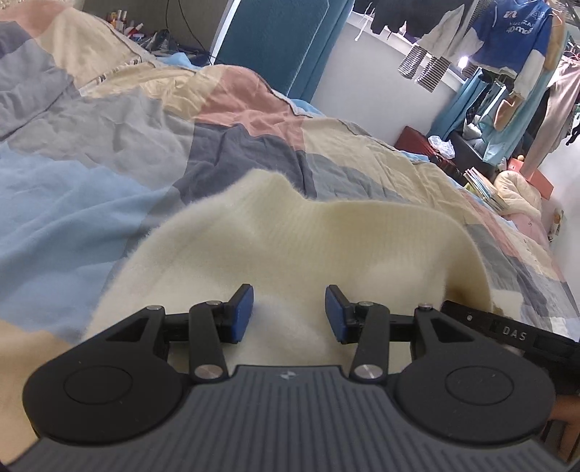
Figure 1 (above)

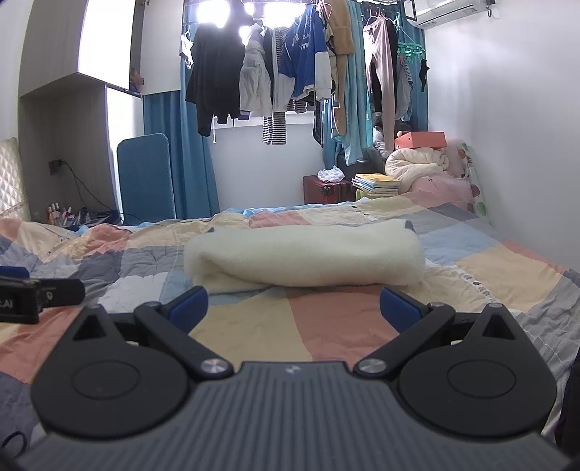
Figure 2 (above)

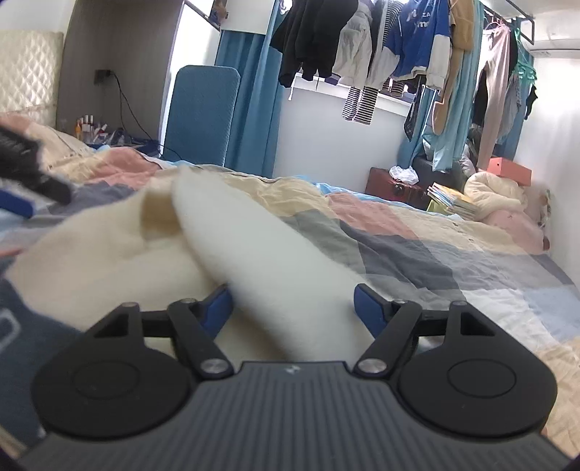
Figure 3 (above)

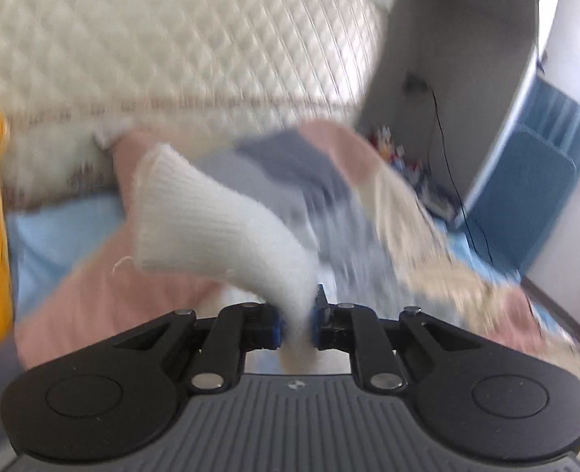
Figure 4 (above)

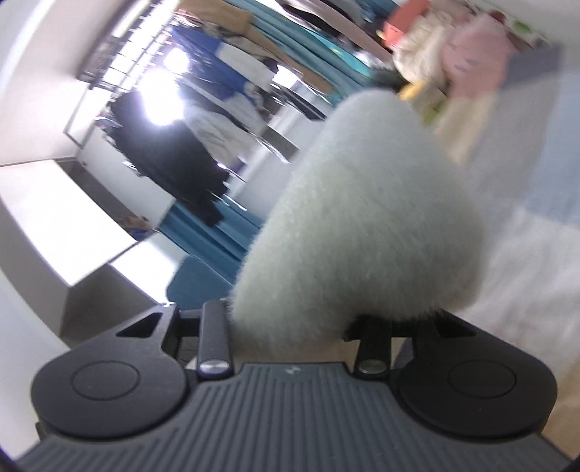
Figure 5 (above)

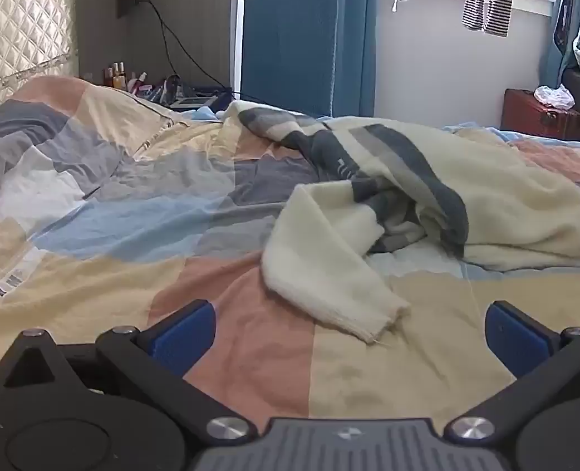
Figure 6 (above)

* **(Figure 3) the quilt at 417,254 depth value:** 447 mm
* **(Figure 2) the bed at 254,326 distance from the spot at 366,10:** 2069 mm
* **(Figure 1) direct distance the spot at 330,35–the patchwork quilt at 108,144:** 1836 mm
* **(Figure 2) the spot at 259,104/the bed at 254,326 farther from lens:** the spot at 259,104
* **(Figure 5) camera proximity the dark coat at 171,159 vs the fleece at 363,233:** the fleece
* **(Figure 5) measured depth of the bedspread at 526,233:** 191 mm
